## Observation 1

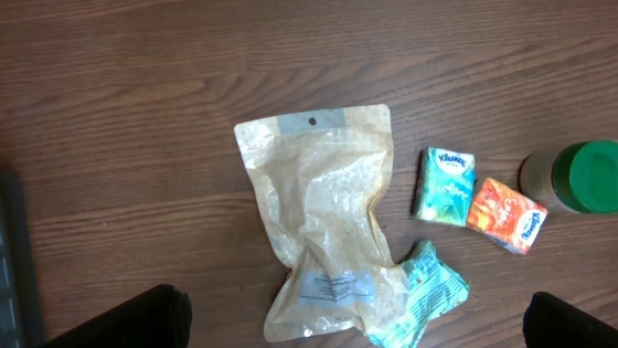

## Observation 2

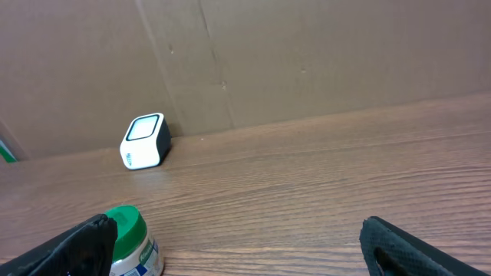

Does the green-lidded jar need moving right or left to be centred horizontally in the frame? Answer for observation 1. left
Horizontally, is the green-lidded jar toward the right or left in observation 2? left
